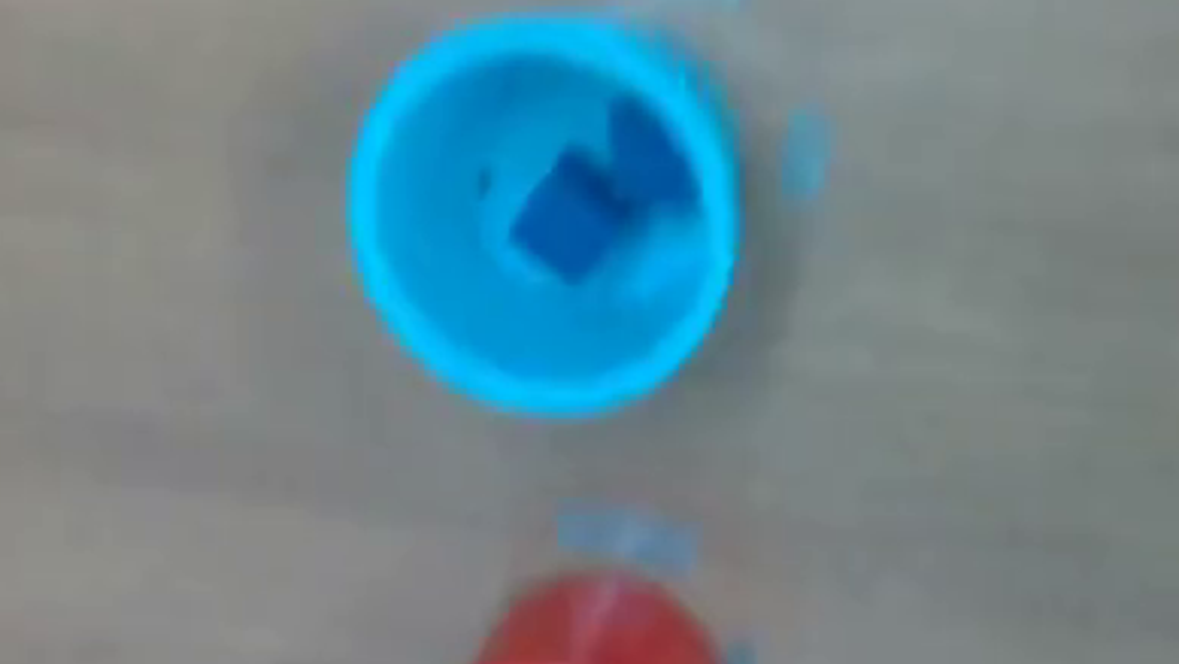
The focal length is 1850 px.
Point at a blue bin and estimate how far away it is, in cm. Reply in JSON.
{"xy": [541, 174], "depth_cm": 53.7}
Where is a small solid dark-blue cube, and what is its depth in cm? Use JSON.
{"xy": [568, 225], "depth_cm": 51.0}
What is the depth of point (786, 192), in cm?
53.5
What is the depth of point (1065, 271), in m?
0.53
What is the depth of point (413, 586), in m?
0.59
